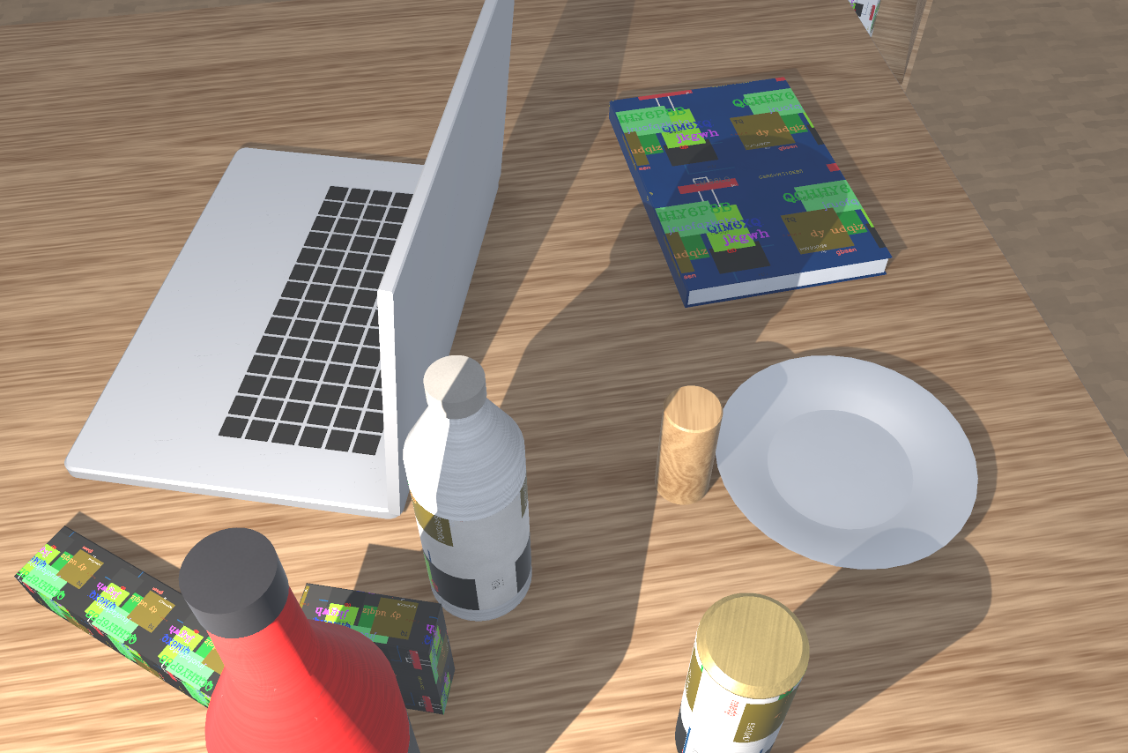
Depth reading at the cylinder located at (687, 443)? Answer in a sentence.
The distance between the lens and the cylinder located at (687, 443) is 62.9 cm.
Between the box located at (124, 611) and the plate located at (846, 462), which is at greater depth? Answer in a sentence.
From the camera's viewpoint, the farther of the box located at (124, 611) and the plate located at (846, 462) is the plate.
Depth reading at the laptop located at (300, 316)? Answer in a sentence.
From the viewpoint of this photo, the laptop located at (300, 316) is 77.5 cm away.
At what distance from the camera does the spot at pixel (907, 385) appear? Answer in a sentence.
The camera sees the spot at pixel (907, 385) at a depth of 72.4 cm.
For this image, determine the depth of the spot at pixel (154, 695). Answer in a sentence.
In this image, the depth of the spot at pixel (154, 695) is roughly 60.3 cm.
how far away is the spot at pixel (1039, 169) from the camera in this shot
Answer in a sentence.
The spot at pixel (1039, 169) is at a depth of 203.1 cm.
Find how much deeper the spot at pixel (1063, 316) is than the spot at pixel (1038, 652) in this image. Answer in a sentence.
Relative to the camera, the spot at pixel (1063, 316) is deeper than the spot at pixel (1038, 652) by 116.5 cm.
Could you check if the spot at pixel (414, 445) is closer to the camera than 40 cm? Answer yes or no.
No
